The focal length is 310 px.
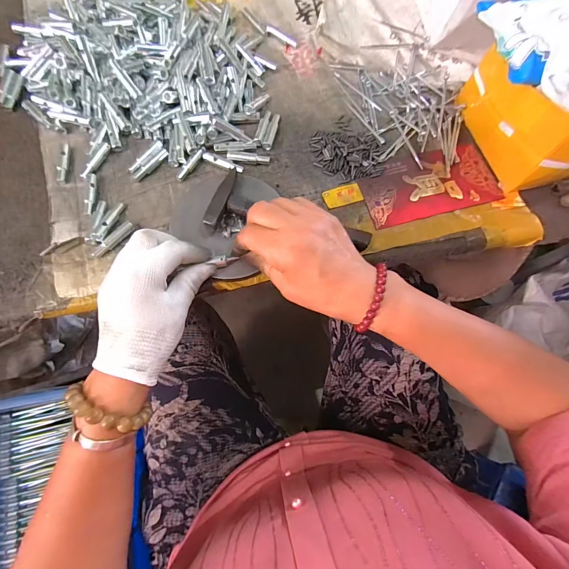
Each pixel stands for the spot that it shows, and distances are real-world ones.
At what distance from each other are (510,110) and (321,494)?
0.44 meters

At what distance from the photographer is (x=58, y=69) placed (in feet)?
1.25

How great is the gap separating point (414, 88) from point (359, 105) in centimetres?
7.6

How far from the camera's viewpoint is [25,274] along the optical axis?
328mm

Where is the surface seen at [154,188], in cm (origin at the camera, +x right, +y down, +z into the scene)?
(-15.3, -11.2, 36.8)

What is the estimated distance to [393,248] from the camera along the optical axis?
0.35m

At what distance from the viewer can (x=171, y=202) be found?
0.36 meters

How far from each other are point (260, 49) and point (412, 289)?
40.1 cm

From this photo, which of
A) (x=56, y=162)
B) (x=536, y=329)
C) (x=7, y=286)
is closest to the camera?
(x=7, y=286)

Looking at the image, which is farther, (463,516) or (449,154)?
(449,154)

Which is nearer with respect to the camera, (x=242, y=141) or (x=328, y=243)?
(x=328, y=243)

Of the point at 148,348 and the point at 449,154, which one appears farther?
the point at 449,154

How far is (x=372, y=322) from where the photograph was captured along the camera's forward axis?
27.2 cm

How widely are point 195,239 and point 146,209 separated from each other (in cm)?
7.6

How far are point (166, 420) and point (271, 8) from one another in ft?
1.96

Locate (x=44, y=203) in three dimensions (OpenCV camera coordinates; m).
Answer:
(-0.273, -0.092, 0.357)

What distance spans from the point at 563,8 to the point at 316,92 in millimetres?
257

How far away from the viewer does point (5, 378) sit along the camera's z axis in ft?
2.46

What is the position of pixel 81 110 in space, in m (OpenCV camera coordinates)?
(-0.245, -0.209, 0.378)

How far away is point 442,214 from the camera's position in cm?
37.1

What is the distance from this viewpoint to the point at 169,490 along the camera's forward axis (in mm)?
398

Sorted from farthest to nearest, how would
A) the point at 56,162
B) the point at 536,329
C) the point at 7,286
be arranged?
the point at 536,329, the point at 56,162, the point at 7,286

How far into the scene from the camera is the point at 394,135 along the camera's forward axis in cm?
40.0
